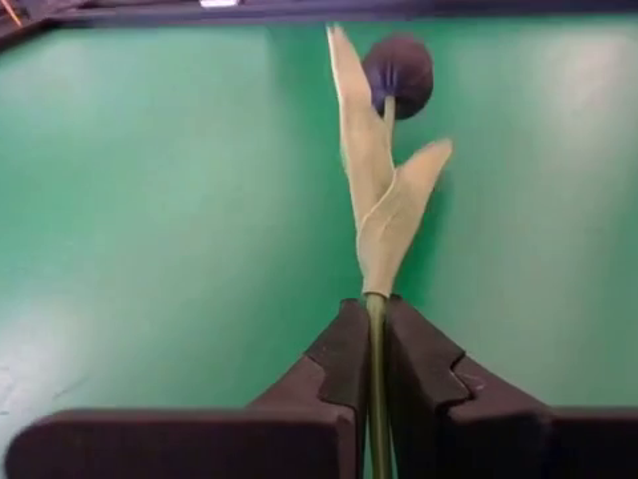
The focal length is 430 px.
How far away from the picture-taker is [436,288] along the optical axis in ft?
0.48

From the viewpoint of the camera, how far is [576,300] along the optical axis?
0.13m

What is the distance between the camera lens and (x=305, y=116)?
0.26 m

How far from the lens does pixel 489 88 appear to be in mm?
243

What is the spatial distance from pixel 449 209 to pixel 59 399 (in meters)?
0.16

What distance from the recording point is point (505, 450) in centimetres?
4.0

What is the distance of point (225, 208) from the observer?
207 millimetres

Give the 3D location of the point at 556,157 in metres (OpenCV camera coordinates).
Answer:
(0.105, -0.036, 0.186)

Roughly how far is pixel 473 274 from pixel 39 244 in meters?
0.20

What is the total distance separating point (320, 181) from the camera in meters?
0.21

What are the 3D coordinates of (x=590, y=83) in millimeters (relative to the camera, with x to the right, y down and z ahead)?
(147, -84, 226)

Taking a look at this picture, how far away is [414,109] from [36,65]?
0.46 m

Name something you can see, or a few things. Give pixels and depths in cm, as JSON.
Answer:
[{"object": "dark bud", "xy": [398, 72], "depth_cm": 18.9}, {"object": "tulip", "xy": [382, 174], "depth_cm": 14.1}]

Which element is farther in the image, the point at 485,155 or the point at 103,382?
the point at 485,155

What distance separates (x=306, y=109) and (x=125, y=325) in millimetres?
166

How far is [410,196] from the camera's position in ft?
0.47
